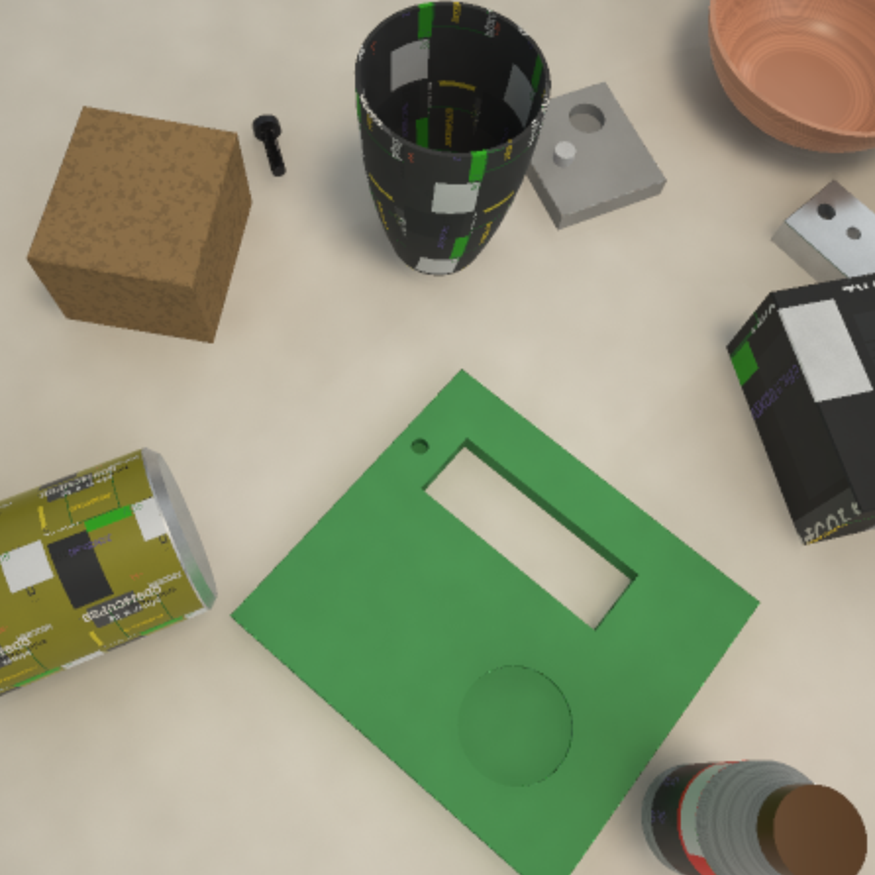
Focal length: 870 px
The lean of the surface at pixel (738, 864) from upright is 24°.
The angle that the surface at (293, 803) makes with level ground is 0°.
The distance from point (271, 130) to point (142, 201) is 106 millimetres.
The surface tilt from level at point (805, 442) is 90°.
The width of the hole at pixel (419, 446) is 8 millimetres.
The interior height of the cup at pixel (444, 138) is 111 millimetres.
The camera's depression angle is 68°.
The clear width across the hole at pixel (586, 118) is 21 millimetres.
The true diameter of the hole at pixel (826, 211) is 11 millimetres.
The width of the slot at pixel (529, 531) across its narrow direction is 34 millimetres.
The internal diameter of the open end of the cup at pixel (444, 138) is 79 millimetres.
